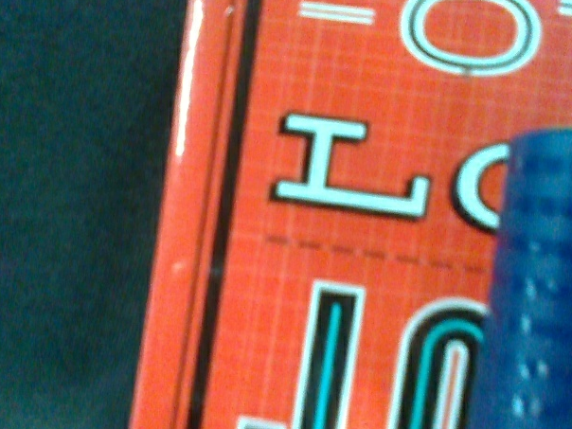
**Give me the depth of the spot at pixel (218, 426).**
roughly 7.0 cm

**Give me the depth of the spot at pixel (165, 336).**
roughly 7.0 cm

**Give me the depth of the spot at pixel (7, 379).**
roughly 8.0 cm

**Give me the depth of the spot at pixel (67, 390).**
roughly 8.0 cm

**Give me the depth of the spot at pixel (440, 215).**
roughly 6.8 cm

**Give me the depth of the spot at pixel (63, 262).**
roughly 7.9 cm

